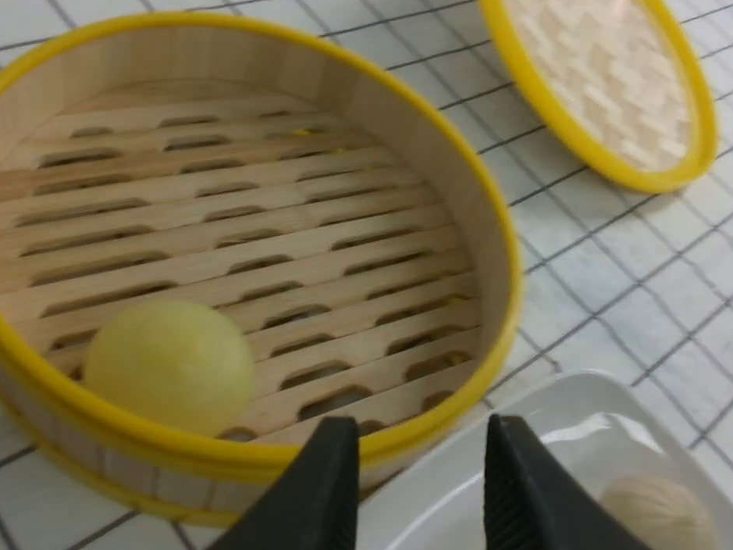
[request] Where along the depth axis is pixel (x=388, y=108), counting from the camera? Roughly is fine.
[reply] 13 inches
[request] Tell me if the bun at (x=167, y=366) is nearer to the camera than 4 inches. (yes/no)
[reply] no
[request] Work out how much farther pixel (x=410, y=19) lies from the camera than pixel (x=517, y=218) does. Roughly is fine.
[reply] 3 inches
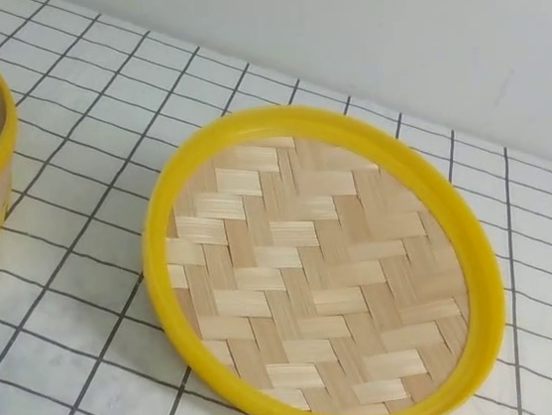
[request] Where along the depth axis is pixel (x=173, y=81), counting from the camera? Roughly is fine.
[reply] 31 inches
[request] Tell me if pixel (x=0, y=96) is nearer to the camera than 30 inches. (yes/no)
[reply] yes
